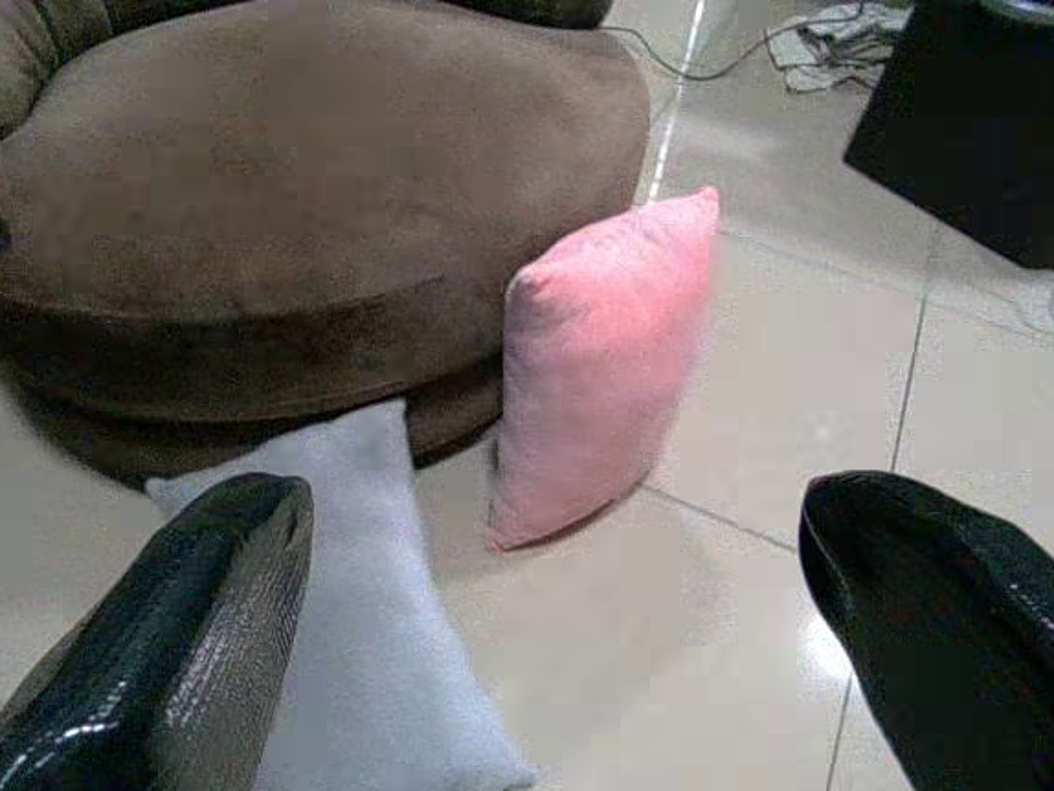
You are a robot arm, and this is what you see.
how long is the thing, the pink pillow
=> ~33.0 centimetres
